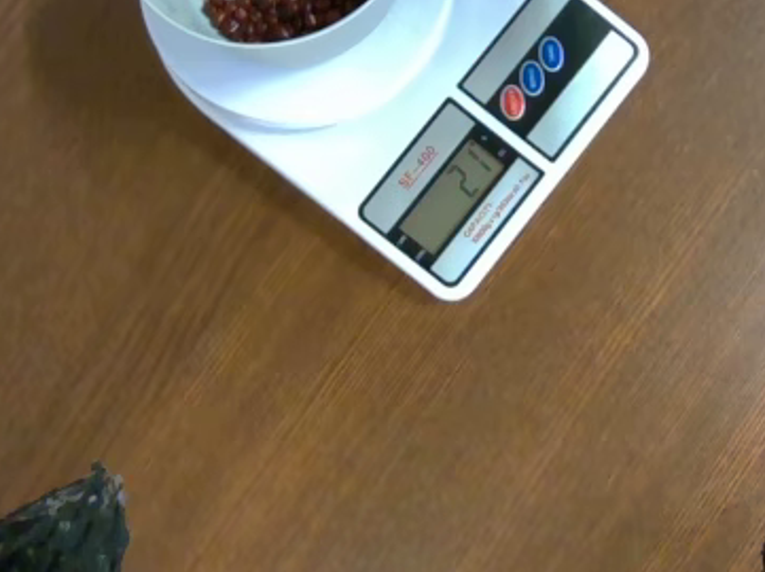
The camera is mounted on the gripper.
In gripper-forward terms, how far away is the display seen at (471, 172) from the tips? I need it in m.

0.232 meters.

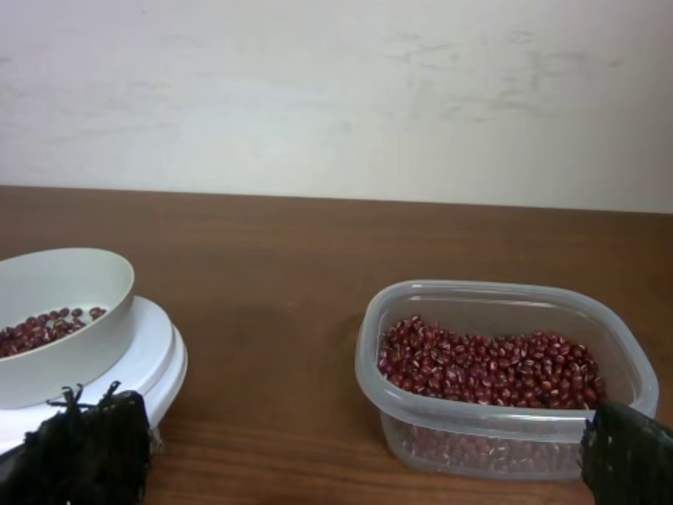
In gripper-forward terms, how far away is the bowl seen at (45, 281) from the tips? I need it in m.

0.213 meters.

